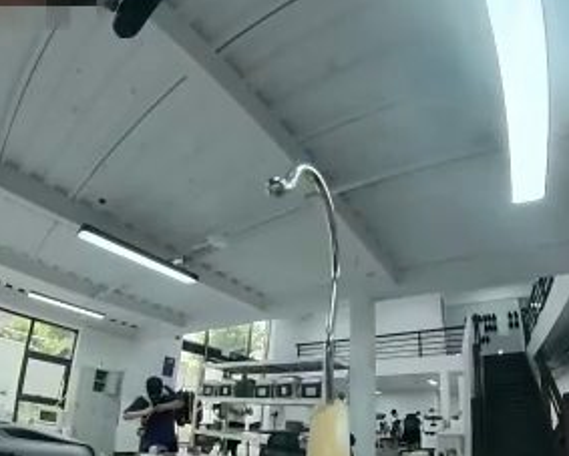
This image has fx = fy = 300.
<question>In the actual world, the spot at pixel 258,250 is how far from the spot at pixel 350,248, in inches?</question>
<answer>Close to 36.7 in.</answer>
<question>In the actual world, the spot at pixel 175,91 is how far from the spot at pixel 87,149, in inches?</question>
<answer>Close to 34.9 in.</answer>
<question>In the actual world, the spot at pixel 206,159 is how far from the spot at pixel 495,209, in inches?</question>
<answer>Close to 86.6 in.</answer>
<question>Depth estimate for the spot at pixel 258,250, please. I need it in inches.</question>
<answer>Roughly 123.9 in from the viewpoint.</answer>
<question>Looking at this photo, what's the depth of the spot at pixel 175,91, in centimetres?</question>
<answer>Maybe 175.3 cm.</answer>
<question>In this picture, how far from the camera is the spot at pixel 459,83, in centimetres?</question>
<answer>Approximately 146.3 cm.</answer>
